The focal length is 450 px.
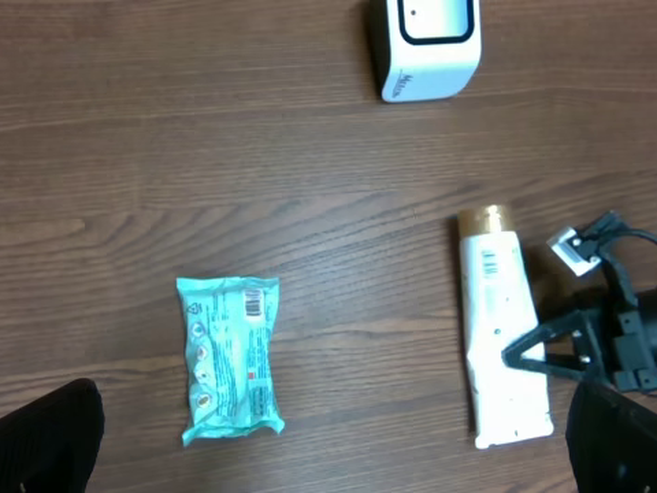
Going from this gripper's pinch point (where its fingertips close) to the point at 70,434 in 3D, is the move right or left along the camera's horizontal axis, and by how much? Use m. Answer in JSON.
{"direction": "left", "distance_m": 0.049}

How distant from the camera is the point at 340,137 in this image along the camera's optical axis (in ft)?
1.419

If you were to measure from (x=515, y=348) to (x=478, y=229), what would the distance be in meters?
0.108

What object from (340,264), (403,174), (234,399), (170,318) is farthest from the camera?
(403,174)

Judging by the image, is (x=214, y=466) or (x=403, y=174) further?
(x=403, y=174)

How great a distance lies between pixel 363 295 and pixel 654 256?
12.81 inches

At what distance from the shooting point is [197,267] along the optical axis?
1.266 ft

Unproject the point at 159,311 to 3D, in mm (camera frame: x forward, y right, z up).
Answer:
(374, -142, -55)

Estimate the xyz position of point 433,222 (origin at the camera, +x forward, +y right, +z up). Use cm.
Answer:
(43.3, 10.2, 2.3)

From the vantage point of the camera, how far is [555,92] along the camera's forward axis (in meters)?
0.488

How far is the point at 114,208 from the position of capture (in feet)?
1.256

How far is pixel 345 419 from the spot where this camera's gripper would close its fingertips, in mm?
311

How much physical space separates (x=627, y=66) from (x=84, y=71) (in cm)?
58.4

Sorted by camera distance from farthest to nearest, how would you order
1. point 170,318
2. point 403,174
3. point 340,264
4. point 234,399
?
point 403,174 > point 340,264 > point 170,318 > point 234,399

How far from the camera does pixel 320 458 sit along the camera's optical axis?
1.228 feet

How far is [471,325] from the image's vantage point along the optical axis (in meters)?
0.395

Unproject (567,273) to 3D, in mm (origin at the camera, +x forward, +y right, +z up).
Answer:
(448, 242, -27)

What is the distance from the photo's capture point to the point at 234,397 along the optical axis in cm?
34.8

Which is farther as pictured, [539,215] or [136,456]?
[539,215]

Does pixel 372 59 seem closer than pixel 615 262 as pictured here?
No

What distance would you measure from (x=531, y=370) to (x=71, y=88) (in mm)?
470

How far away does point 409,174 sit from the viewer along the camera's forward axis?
0.438 metres

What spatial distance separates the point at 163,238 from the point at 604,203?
449 mm

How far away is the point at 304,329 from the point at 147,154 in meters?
0.210

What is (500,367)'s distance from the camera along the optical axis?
0.382 m

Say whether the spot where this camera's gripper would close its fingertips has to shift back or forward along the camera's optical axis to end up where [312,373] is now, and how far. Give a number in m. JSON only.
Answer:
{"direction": "forward", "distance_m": 0.291}

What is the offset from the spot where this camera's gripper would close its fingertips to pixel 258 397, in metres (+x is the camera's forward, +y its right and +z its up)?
(0.259, -0.055, -0.087)
